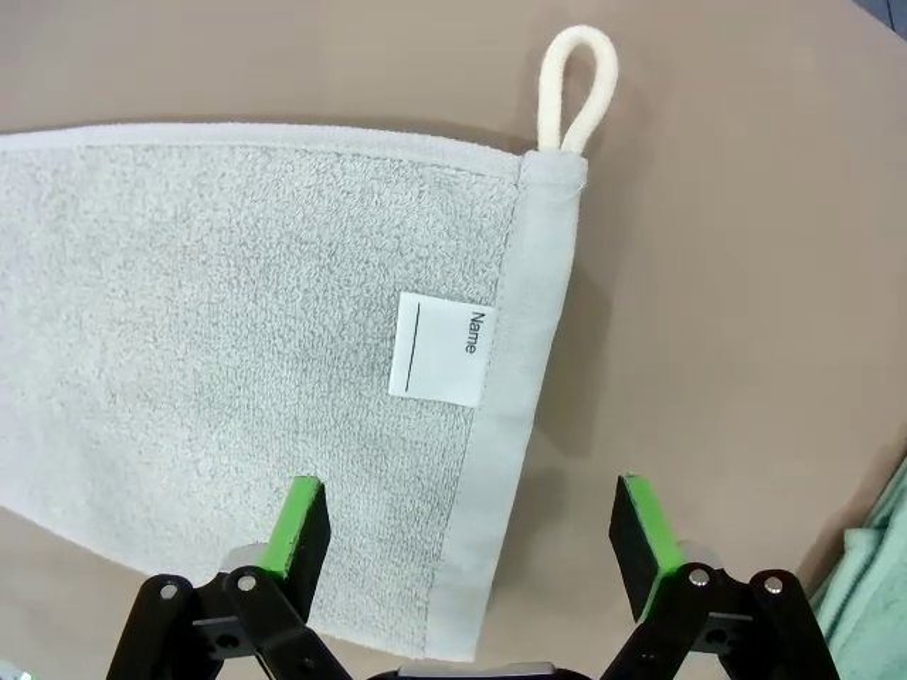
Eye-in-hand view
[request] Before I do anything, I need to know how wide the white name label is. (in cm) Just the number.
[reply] 2.7
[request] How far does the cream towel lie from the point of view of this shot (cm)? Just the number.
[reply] 15.3
